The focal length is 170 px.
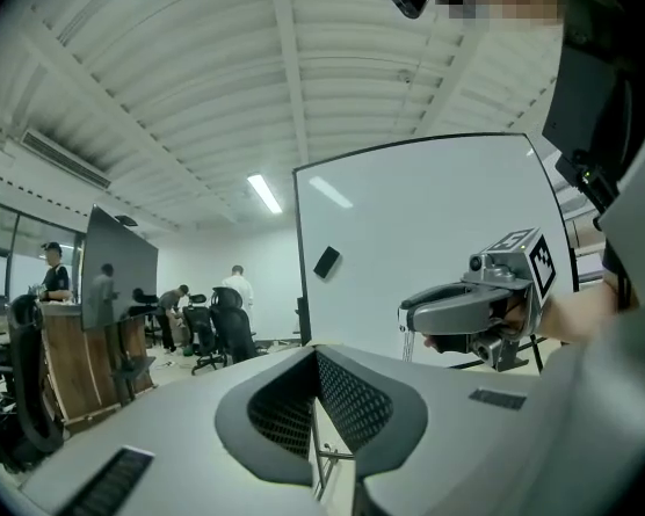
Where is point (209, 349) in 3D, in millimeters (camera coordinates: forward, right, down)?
(2015, -1561, 1288)

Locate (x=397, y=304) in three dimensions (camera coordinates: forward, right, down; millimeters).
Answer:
(572, 258, 160)

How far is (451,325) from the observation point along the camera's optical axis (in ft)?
0.432

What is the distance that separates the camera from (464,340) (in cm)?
16.8

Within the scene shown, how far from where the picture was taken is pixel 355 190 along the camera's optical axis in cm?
66.3

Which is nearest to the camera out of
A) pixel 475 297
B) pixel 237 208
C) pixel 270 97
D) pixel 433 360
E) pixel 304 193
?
pixel 475 297

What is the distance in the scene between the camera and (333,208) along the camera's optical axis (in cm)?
68.0

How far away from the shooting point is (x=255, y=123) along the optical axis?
1590 mm

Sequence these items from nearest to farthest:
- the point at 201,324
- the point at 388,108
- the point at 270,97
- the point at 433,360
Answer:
the point at 433,360
the point at 270,97
the point at 388,108
the point at 201,324

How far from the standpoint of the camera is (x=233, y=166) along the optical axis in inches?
88.05

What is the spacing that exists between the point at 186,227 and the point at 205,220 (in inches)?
23.81

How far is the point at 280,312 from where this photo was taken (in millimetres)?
3498

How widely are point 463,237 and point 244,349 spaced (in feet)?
4.717

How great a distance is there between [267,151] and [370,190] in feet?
6.788

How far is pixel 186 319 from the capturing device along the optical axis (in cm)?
209.1

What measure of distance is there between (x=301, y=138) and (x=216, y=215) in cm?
302.2

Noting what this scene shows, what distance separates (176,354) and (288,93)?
4.479 metres

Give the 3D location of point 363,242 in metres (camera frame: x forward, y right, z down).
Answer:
(0.631, 0.151, -0.055)

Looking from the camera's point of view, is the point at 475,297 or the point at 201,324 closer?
the point at 475,297

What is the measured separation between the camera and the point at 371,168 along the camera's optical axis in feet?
2.149

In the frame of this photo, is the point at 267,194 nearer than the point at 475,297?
No

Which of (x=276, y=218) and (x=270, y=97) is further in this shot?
(x=276, y=218)

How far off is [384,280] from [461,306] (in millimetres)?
476
